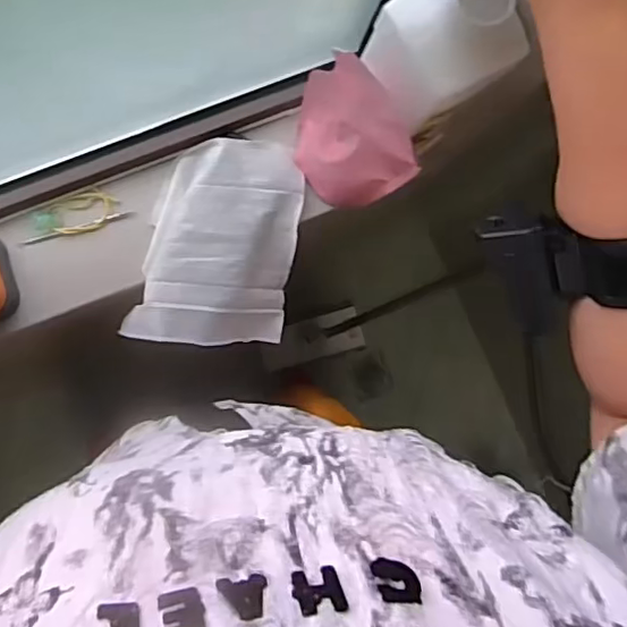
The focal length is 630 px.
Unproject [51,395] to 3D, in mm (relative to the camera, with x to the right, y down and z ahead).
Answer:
(-617, 190, 1428)

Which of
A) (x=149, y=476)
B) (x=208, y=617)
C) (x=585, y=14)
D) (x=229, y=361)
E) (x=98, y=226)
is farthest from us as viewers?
(x=229, y=361)

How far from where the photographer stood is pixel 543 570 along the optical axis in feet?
0.919

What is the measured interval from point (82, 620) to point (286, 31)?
1.620ft

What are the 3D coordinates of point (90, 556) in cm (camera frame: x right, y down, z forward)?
(-9.5, 10.1, 26.6)

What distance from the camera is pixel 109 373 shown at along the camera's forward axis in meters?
1.463

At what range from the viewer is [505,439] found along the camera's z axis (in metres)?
1.521

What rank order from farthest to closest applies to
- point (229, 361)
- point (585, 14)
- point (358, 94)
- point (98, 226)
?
1. point (229, 361)
2. point (98, 226)
3. point (358, 94)
4. point (585, 14)

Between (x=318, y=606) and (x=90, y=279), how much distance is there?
409mm

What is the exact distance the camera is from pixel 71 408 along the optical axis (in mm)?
1448

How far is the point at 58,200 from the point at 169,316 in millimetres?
156

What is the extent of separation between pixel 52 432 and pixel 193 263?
1.063 metres

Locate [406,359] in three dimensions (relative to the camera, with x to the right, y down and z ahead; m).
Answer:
(0.206, 0.103, 1.565)

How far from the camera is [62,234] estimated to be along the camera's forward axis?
56.0 centimetres

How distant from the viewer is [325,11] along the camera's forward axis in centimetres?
53.9

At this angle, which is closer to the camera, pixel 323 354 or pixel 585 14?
pixel 585 14

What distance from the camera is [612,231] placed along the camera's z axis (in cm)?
32.1

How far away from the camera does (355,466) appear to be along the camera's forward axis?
0.318m

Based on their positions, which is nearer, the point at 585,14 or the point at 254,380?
the point at 585,14

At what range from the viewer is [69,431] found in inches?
57.17

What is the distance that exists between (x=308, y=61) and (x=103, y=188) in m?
0.226

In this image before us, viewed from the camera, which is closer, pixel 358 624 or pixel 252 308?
pixel 358 624

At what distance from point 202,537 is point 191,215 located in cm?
35.4
